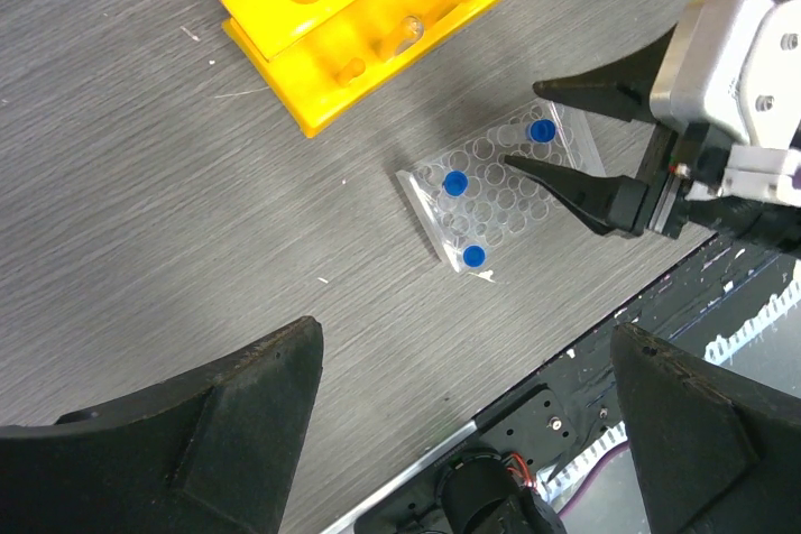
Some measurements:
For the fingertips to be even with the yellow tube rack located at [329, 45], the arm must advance 20.7 centimetres.
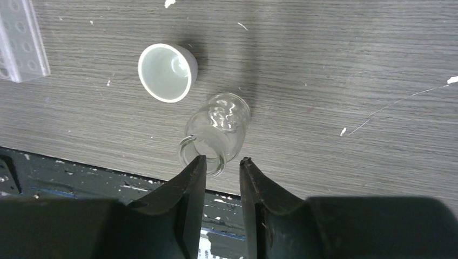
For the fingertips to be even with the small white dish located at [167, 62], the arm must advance 8.4 centimetres.
